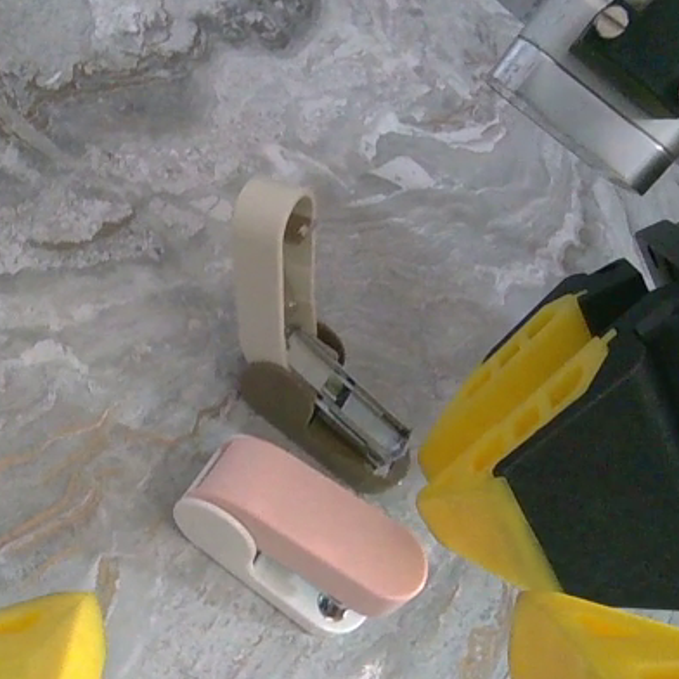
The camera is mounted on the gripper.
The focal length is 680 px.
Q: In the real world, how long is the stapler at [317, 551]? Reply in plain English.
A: Taking its longest dimension, the stapler at [317, 551] measures about 6.2 cm.
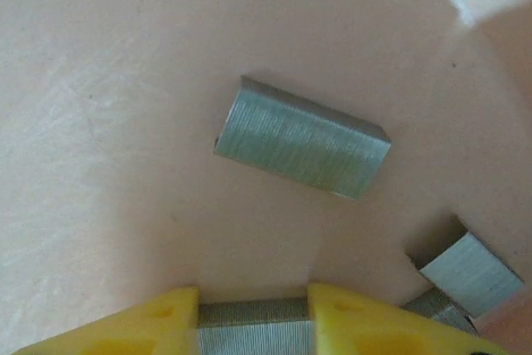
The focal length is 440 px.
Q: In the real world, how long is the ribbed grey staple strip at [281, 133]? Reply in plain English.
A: Taking its longest dimension, the ribbed grey staple strip at [281, 133] measures about 2.6 cm.
